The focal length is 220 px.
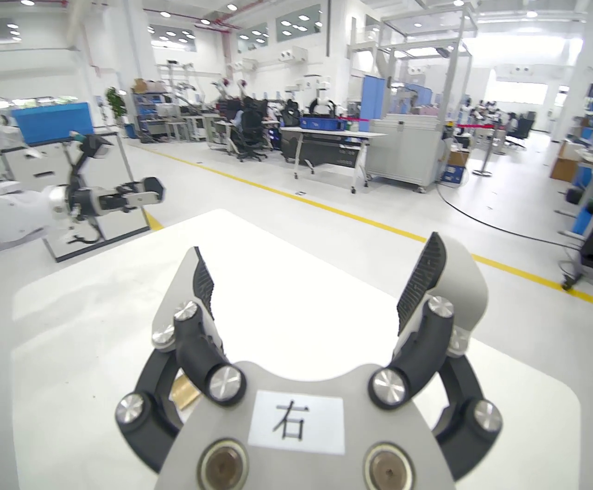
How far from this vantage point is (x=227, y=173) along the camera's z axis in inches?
157.21

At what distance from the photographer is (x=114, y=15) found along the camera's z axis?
13.644 ft

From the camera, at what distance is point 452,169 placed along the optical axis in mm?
3090

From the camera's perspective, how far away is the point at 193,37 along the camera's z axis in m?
5.862

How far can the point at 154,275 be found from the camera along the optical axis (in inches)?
21.00

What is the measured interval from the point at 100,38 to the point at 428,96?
734.3 cm

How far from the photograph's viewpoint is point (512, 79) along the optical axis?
14.878 feet

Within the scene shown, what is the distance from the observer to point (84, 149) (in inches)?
14.41

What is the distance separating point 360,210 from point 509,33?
580.0 centimetres

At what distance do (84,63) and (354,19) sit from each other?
692.7 centimetres

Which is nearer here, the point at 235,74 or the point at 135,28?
the point at 135,28

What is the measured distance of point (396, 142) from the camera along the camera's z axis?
2.824 m

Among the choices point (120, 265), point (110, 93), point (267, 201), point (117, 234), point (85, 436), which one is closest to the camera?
point (85, 436)

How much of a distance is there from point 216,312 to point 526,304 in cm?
178.8

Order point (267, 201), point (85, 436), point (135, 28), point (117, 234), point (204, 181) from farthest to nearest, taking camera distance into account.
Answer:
1. point (135, 28)
2. point (204, 181)
3. point (267, 201)
4. point (117, 234)
5. point (85, 436)

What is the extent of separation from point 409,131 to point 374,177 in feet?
2.824

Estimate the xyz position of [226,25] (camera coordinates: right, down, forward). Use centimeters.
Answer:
(-212.9, -614.8, 612.1)

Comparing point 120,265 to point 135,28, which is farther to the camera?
point 135,28

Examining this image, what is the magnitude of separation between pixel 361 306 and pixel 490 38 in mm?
7220

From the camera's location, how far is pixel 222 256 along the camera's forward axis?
0.584 meters

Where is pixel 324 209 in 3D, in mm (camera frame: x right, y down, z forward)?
(307, -277, 2538)

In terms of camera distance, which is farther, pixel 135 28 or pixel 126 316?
pixel 135 28

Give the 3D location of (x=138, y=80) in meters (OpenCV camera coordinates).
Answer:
(-3.809, -3.636, 4.886)
